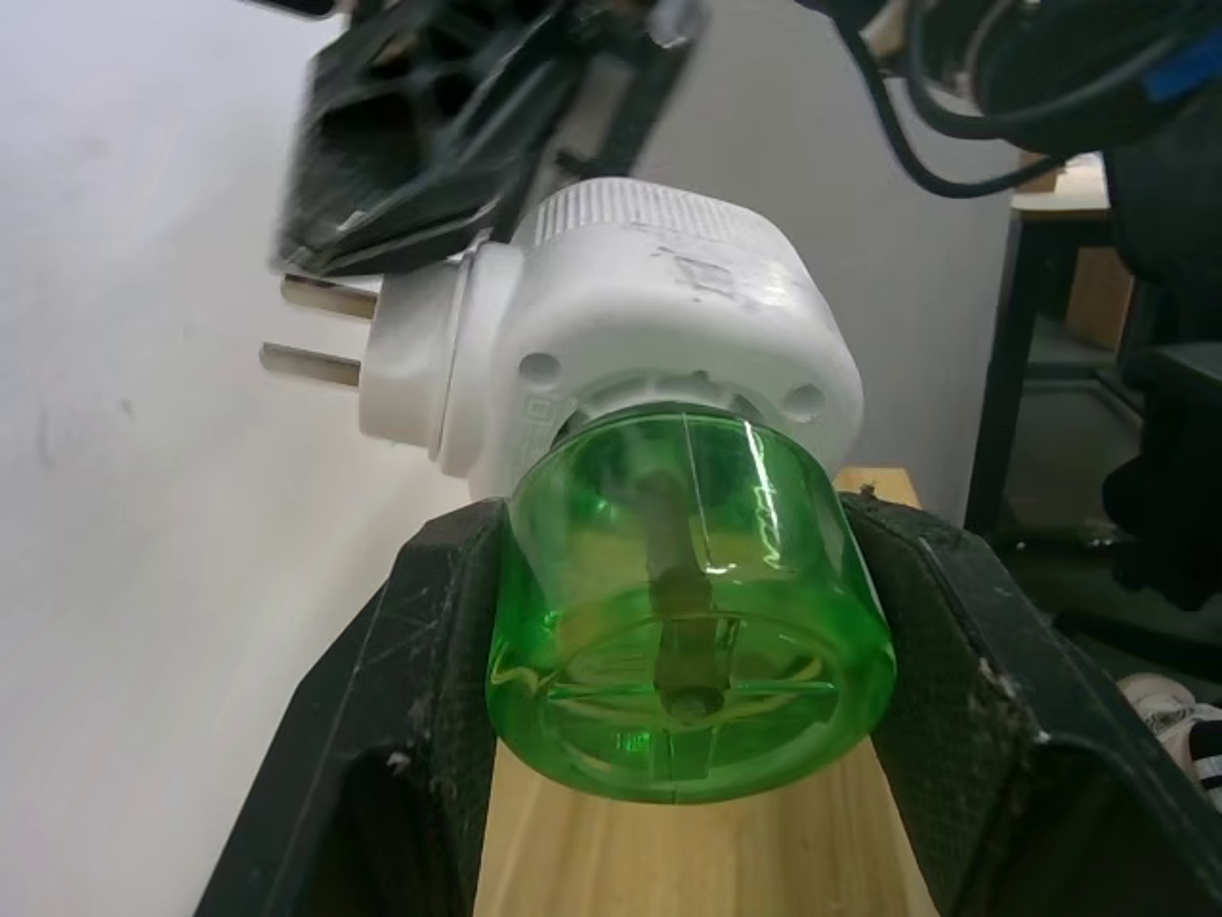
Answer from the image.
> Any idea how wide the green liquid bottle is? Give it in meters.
0.040 m
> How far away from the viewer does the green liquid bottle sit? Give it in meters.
0.071 m
